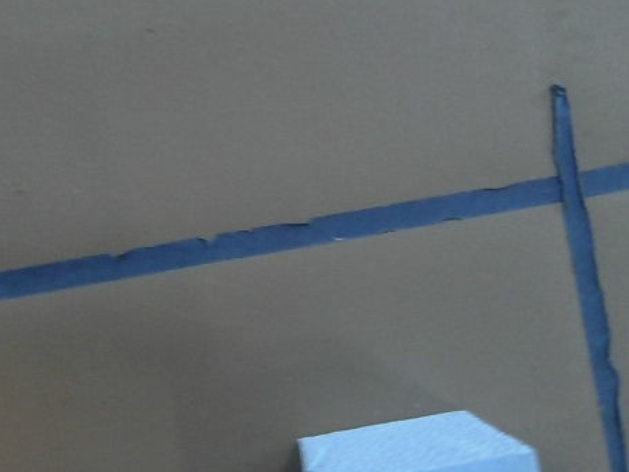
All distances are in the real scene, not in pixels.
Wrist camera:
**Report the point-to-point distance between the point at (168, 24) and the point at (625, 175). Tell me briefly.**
Straight line: 0.175 m.

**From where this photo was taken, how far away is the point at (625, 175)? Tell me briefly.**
0.242 m.

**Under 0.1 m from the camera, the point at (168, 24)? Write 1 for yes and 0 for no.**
0

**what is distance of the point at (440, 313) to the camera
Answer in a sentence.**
The camera is 0.231 m from the point at (440, 313).

